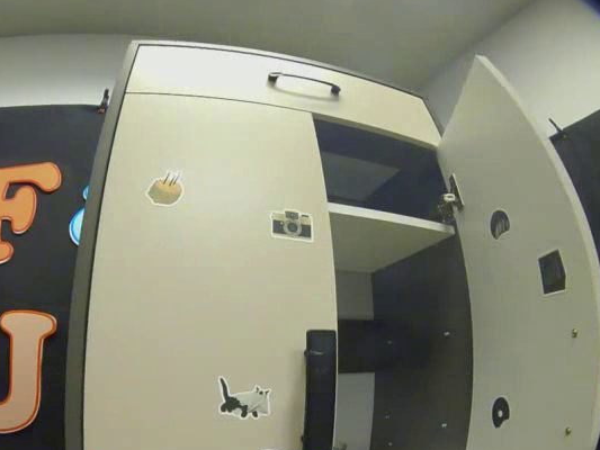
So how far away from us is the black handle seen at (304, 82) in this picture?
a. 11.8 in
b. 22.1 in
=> b. 22.1 in
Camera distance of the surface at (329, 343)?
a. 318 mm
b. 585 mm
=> a. 318 mm
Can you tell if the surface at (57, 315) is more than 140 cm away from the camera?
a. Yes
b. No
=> b. No
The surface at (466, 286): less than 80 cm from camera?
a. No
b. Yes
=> b. Yes
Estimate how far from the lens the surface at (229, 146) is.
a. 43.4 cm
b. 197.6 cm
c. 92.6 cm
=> a. 43.4 cm
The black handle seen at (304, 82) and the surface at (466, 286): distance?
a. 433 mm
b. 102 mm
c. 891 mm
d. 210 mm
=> a. 433 mm
